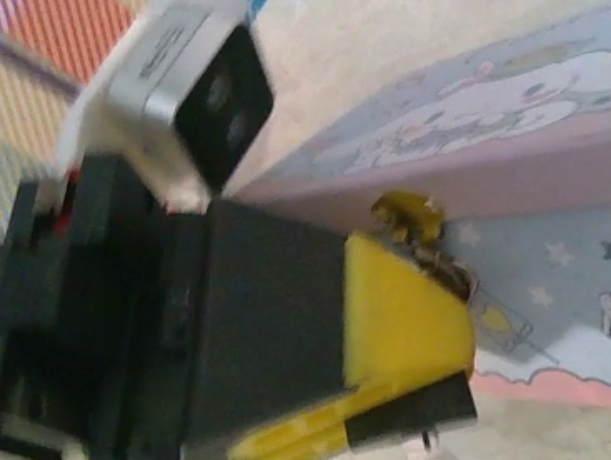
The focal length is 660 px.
The camera sees the padlock at pixel [415, 407] at a depth of 6 inches.
The camera is separated from pixel [158, 254] by 6 inches.
Pixel [44, 455] is at a depth of 5 inches.
Comparing pixel [571, 364] with pixel [50, 30], the nearer to the camera is pixel [571, 364].
Looking at pixel [312, 424] and pixel [340, 457], the camera sits closer to pixel [312, 424].
